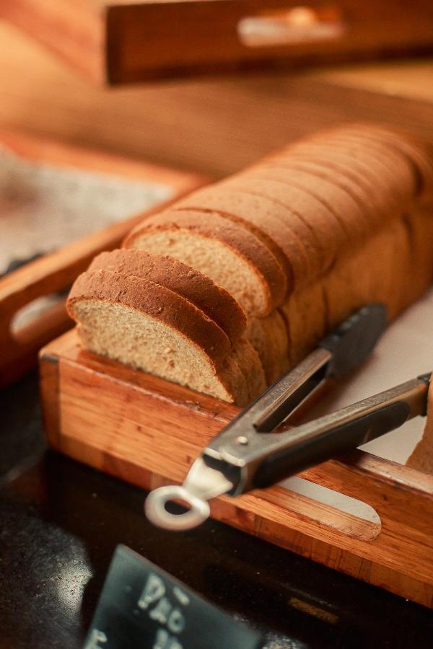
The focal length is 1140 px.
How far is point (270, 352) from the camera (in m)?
0.82
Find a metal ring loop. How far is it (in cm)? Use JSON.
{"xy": [175, 519], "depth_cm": 60.2}
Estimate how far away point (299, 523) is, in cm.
74.5
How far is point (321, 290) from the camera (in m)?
0.89
